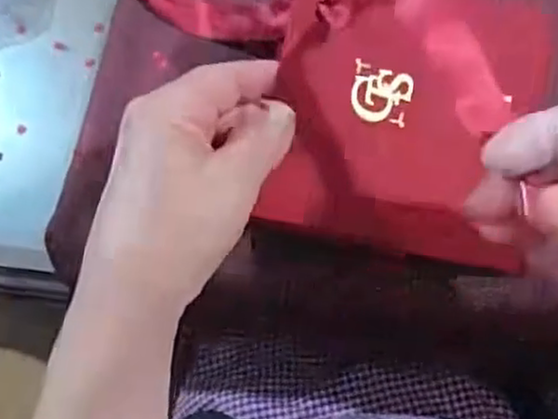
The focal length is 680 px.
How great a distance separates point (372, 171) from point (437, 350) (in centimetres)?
26.5

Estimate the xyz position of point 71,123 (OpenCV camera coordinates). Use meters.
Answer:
(-0.114, -0.047, 0.406)

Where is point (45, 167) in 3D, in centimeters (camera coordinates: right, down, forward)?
(-12.9, -2.2, 40.7)

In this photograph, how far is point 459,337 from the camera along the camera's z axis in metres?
0.539

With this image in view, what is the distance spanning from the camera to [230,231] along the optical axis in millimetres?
292

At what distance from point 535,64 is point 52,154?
10.72 inches

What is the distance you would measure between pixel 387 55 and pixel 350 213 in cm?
7.9

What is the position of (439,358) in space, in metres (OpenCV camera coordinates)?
(0.133, 0.123, 0.543)

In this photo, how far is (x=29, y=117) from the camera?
413mm

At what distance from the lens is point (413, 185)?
0.335m

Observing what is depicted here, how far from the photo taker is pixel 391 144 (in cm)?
33.5

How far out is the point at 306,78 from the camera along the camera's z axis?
1.066 feet

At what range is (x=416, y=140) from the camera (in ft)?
1.104

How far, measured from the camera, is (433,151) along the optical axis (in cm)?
33.7

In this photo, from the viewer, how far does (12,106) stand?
1.362ft
